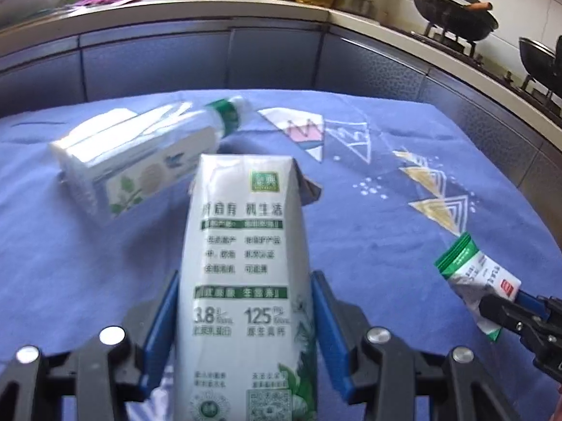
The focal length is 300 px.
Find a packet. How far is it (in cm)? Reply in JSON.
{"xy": [246, 362], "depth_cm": 8.3}
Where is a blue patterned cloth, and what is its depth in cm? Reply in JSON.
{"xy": [34, 255], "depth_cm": 19.6}
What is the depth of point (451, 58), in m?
0.556
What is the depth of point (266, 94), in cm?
41.9
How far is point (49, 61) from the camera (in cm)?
45.0
